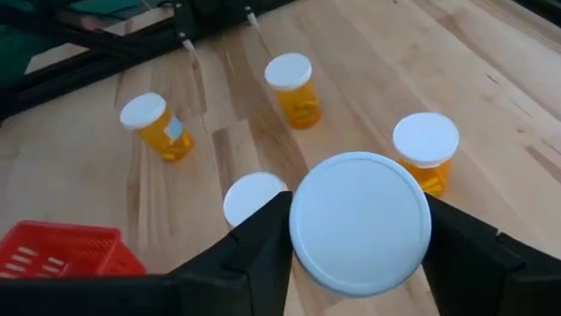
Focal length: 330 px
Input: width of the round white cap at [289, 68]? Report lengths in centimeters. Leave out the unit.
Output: 4.4
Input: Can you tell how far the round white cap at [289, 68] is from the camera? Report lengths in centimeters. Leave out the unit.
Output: 31.0
